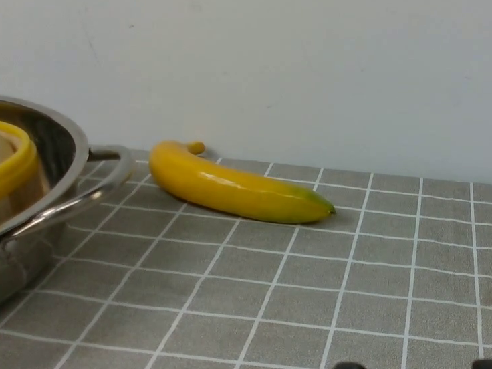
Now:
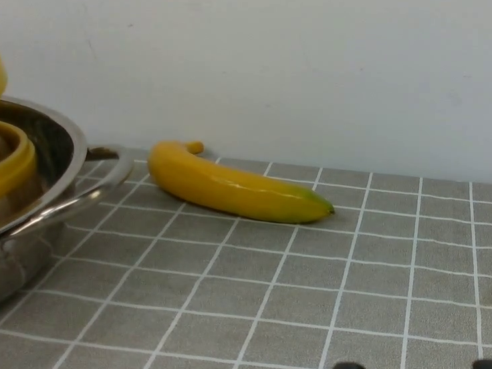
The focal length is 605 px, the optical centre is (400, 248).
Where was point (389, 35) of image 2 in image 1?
[390, 35]
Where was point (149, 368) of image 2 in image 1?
[150, 368]
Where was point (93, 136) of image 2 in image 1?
[95, 136]
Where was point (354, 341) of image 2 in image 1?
[355, 342]
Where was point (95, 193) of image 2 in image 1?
[97, 194]
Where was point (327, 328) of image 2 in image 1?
[328, 328]
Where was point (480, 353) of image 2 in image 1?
[481, 354]
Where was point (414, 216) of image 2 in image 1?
[414, 216]
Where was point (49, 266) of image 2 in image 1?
[50, 266]
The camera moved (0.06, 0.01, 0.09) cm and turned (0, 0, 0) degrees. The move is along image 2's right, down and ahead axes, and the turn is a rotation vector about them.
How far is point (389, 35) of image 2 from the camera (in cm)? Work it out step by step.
Same point in image 1: (390, 35)
Lens distortion: small
Corrected for the turn = (390, 35) rotated by (0, 0, 0) degrees = (390, 35)
Disparity in x = 390 − 389 = 1 px, too small to triangulate
Depth by eye ≈ 52.7 cm
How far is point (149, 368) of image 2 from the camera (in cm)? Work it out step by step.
Same point in image 1: (150, 368)
Lens distortion: small
Corrected for the turn = (150, 368) rotated by (0, 0, 0) degrees = (150, 368)
Disparity in x = 150 − 149 = 1 px, too small to triangulate
Depth by eye ≈ 34.9 cm
